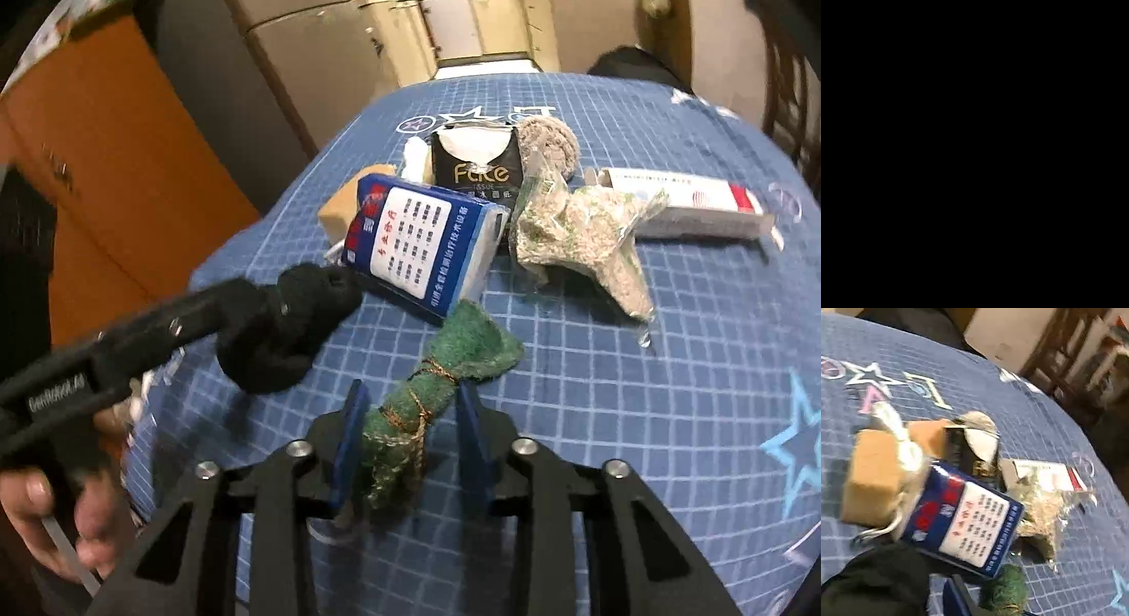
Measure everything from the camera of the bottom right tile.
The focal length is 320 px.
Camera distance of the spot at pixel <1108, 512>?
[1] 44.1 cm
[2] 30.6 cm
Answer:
1
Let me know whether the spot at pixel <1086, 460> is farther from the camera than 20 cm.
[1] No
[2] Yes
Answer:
2
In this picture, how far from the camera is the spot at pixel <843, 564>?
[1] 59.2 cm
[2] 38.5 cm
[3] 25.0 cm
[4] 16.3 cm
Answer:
4
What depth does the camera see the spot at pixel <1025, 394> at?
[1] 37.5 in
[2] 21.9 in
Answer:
2
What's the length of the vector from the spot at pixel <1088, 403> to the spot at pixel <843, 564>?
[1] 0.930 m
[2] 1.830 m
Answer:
2
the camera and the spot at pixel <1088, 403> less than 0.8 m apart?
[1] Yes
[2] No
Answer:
2
